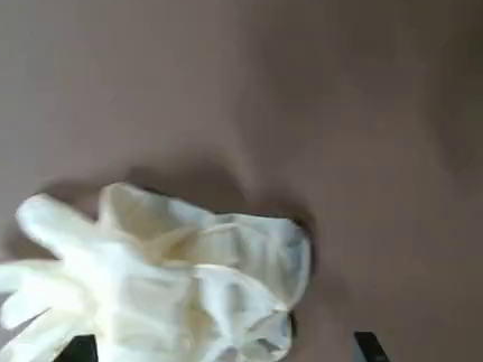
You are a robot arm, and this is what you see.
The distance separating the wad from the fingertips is 50 mm.
